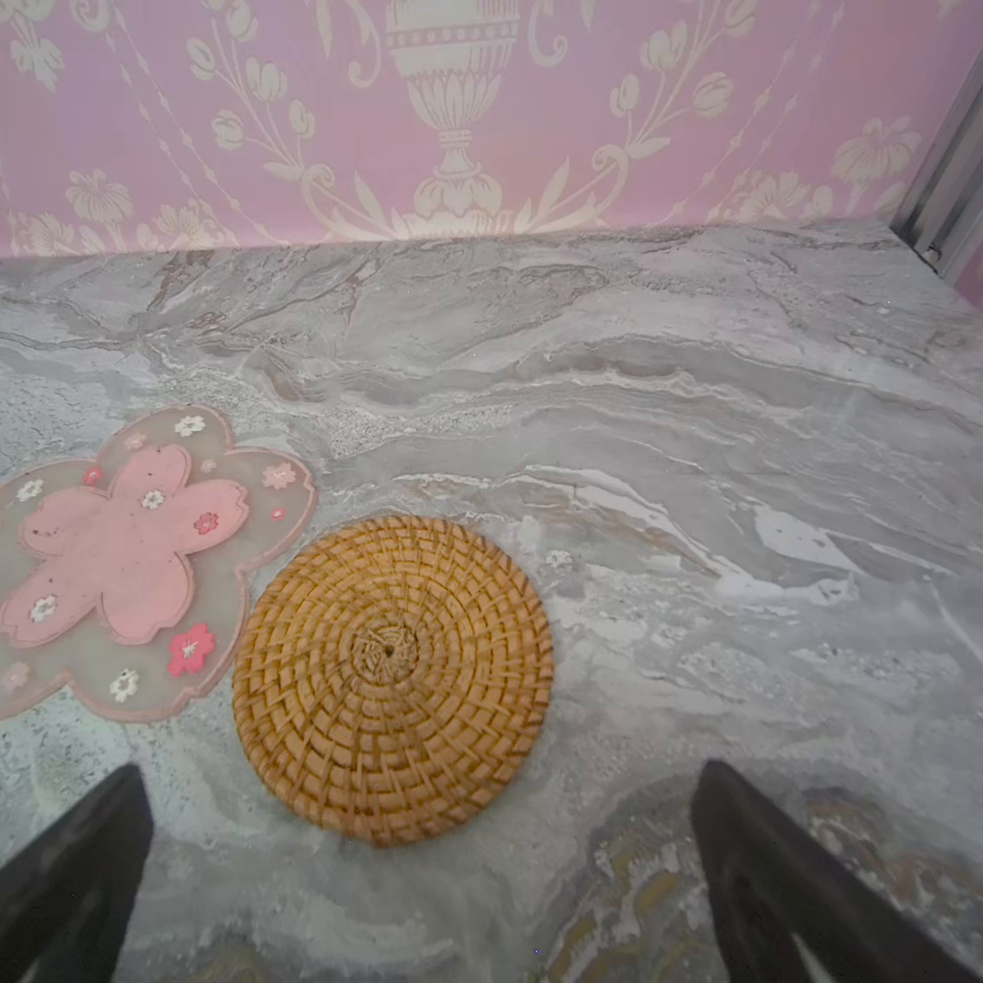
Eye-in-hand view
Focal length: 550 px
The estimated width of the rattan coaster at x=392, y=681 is 10.4 cm.
